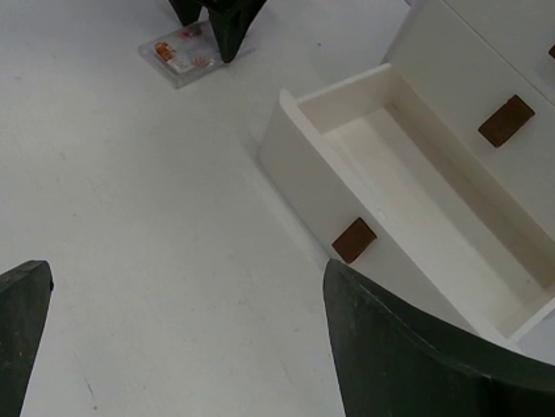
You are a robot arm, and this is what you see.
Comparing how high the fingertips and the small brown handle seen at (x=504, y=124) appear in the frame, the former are lower.
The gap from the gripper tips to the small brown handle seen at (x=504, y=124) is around 33.9 centimeters.
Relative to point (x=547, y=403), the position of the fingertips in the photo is higher.
